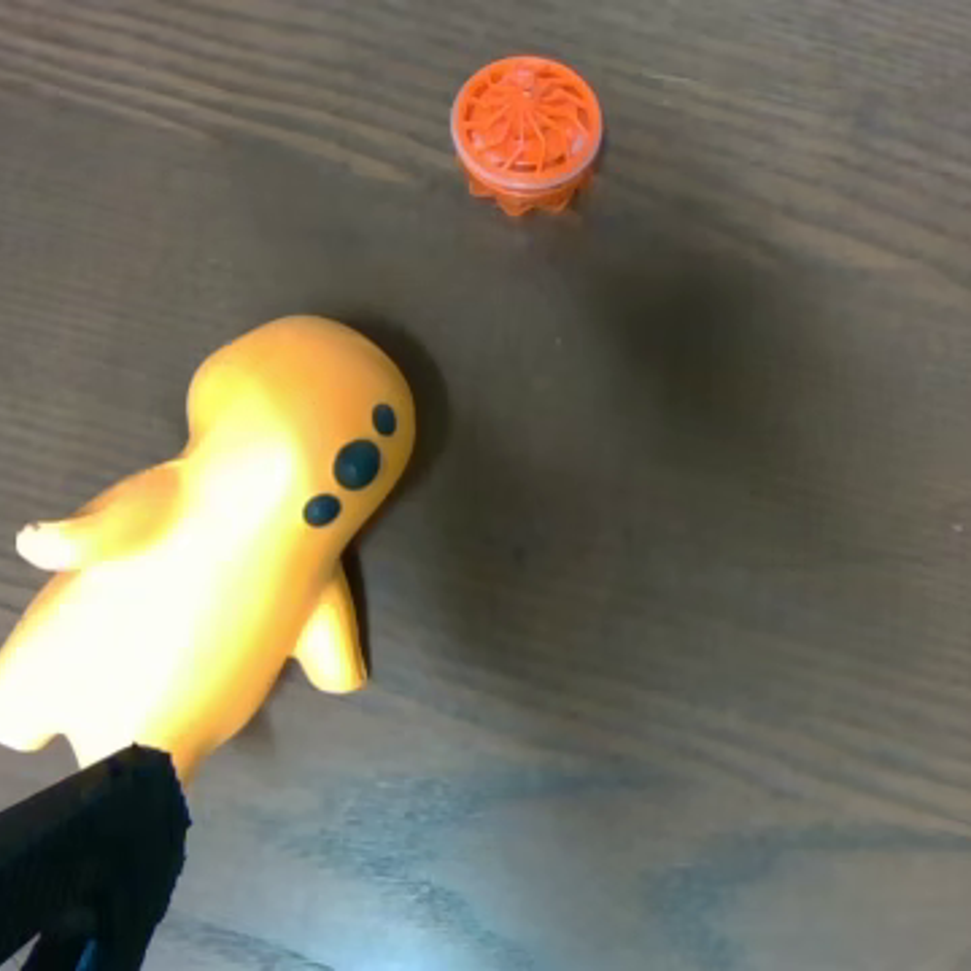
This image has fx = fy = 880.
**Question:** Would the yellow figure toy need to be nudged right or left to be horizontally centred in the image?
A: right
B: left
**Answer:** A

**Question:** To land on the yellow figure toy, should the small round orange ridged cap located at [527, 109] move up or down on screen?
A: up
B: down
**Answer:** B

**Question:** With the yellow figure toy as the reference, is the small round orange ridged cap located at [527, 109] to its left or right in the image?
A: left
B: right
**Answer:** B

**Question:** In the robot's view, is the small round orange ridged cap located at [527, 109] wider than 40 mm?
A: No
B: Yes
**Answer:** B

